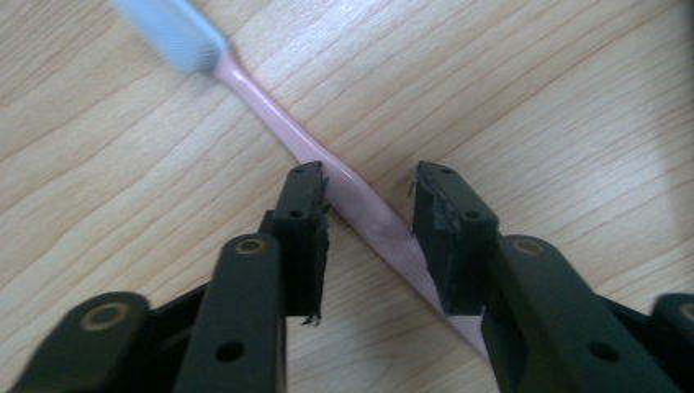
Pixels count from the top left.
### Estimate the distance from the camera to the pink toothbrush at (360, 203).
A. 0.054 m B. 0.113 m C. 0.026 m
B.

### Depth reading at pixel (452, 141)?
A. 0.107 m B. 0.200 m
A.

### How much farther away does pixel (468, 347) sit than pixel (518, 38)?
A. 0.048 m B. 0.087 m C. 0.015 m D. 0.027 m
D.

### quick check: pixel (234, 230) or pixel (424, 243) closer to cam?
A. pixel (424, 243) B. pixel (234, 230)
A.

### distance from pixel (468, 347) to the pink toothbrush at (360, 203)?
A. 0.154 m B. 0.100 m C. 0.236 m D. 0.065 m
D.

